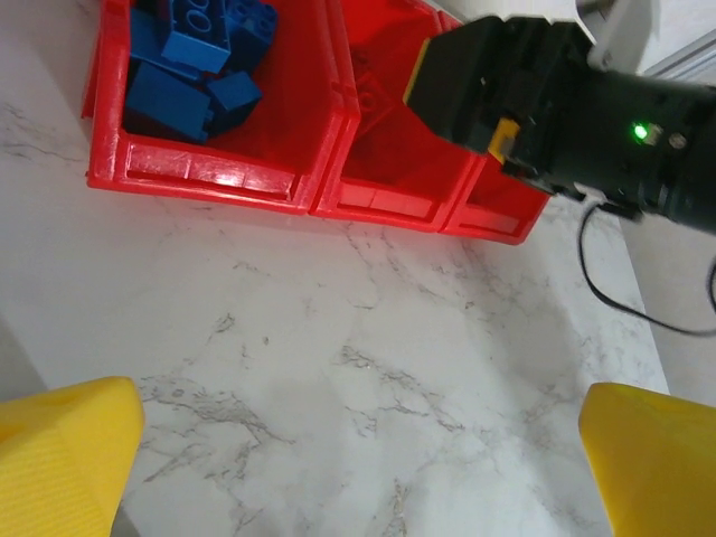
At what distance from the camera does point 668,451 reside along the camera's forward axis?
0.241 feet

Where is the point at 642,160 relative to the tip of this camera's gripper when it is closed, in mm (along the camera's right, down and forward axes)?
(118, -74, 85)

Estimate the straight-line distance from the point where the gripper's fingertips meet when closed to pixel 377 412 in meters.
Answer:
0.21

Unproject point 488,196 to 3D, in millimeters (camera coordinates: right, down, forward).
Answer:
(131, -70, 435)

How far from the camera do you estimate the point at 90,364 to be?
202 mm

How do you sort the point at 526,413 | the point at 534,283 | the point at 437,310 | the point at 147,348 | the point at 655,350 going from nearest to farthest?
the point at 147,348 → the point at 437,310 → the point at 526,413 → the point at 534,283 → the point at 655,350

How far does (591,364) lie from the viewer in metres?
0.49

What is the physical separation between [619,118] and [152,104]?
22.2 cm

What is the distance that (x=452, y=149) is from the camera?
12.88 inches

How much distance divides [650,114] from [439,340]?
21.8 cm

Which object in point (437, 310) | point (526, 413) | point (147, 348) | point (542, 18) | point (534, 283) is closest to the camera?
point (542, 18)

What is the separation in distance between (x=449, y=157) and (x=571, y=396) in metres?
0.29

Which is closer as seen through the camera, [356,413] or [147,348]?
[147,348]

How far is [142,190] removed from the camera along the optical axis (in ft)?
0.71

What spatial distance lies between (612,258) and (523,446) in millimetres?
383

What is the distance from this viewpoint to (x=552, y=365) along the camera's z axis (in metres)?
0.44

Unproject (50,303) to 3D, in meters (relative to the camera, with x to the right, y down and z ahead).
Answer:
(-0.141, 0.017, 0.200)

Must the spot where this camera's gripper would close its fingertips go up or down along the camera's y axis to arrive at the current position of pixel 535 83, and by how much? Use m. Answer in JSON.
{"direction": "up", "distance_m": 0.110}

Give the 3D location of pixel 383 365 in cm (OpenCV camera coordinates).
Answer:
(1.9, 6.9, 30.9)

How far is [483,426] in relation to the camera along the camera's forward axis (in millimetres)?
351

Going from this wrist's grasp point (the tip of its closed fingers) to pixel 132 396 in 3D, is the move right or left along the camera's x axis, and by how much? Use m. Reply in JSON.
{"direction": "left", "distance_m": 0.048}

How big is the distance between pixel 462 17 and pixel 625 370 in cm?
50.4

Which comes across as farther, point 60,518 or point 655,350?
point 655,350

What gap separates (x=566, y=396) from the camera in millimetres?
441

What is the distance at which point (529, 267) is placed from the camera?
0.48 m

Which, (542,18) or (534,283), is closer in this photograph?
(542,18)

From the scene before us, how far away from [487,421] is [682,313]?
48.4 cm
